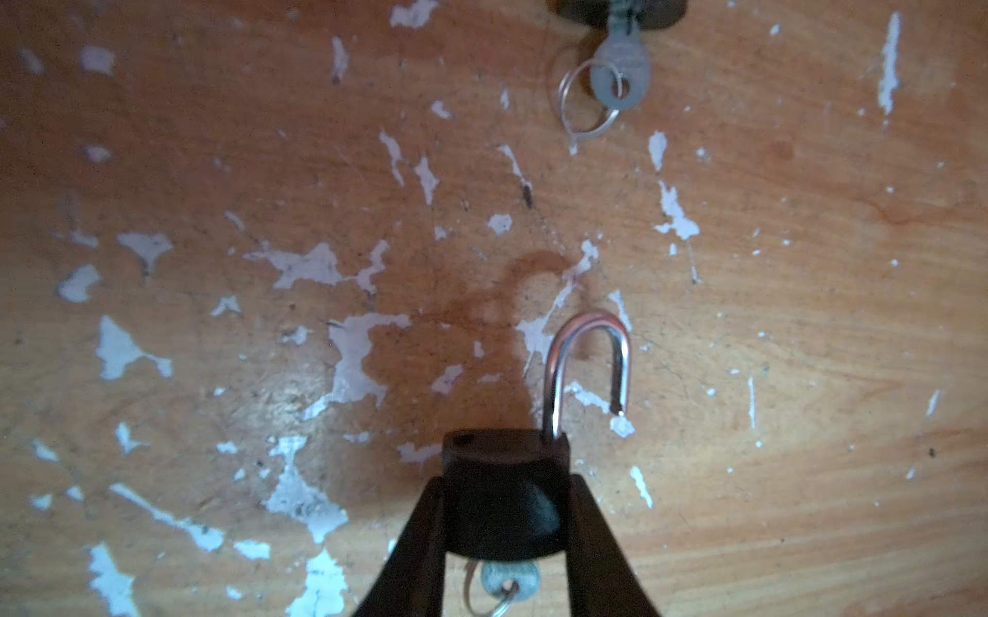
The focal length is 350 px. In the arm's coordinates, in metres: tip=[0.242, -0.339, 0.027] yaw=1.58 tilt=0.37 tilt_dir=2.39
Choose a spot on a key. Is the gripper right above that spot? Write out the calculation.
Key: at (508, 579)
Spot straight below the gripper: (499, 496)
Error right in the picture ≈ 0.006 m
Error up in the picture ≈ -0.038 m
Picture right, in the arm's axes = (cos(yaw), sin(yaw)) = (cos(1.58), sin(1.58)) = (-0.009, 1.000)
Picture up, in the arm's axes = (-sin(yaw), cos(yaw)) = (-1.000, -0.009)
Move = error right × picture right + error up × picture up = 0.006 × (-0.009, 1.000) + (-0.038) × (-1.000, -0.009) = (0.038, 0.006) m
Target = tip + move = (0.242, -0.339) + (0.038, 0.006) = (0.280, -0.333) m
Length of the move = √(0.038² + 0.006²) = 0.038 m
Lined up (within 0.02 m)? 0.038 ≥ 0.02, so no
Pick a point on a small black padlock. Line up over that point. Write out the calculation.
Small black padlock: at (497, 458)
Spot straight below the gripper: (499, 496)
Error right in the picture ≈ -0.002 m
Error up in the picture ≈ 0.017 m
Picture right, in the arm's axes = (cos(yaw), sin(yaw)) = (cos(1.58), sin(1.58)) = (-0.009, 1.000)
Picture up, in the arm's axes = (-sin(yaw), cos(yaw)) = (-1.000, -0.009)
Move = error right × picture right + error up × picture up = -0.002 × (-0.009, 1.000) + 0.017 × (-1.000, -0.009) = (-0.017, -0.002) m
Target = tip + move = (0.242, -0.339) + (-0.017, -0.002) = (0.225, -0.341) m
Length of the move = √((-0.017)² + (-0.002)²) = 0.017 m
Already lined up (within 0.02 m)? 0.017 < 0.02, so yes
